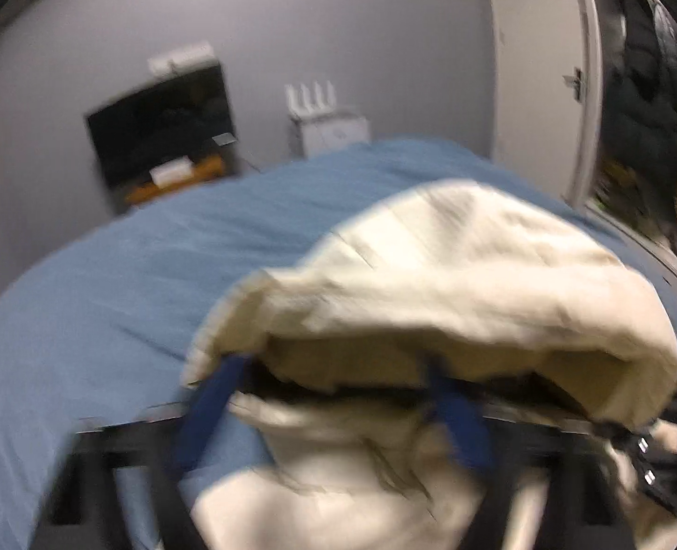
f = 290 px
In camera coordinates, the spot at pixel (259,499) has a depth of 163 mm.
In camera coordinates, the spot at pixel (401,175) has a depth of 597 mm.
In camera coordinates, the spot at pixel (218,481) has a depth of 184 mm.
In camera coordinates, the spot at pixel (309,131) has a depth of 1307 mm.
In camera coordinates, the spot at pixel (193,303) has a depth of 351 mm.
In camera coordinates, the spot at pixel (277,140) has a depth of 1387 mm.
In camera coordinates, the spot at pixel (358,41) has a depth of 1206 mm.
